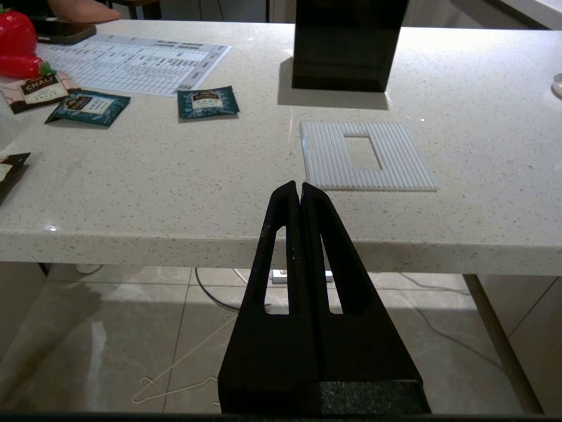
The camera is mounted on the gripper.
the spot at (218, 42) camera depth ... 26.9 inches
the spot at (157, 333) camera depth ... 49.6 inches
the spot at (505, 250) depth value ... 13.1 inches
range to the spot at (20, 249) ... 12.8 inches
measured depth of the spot at (503, 135) ... 18.3 inches
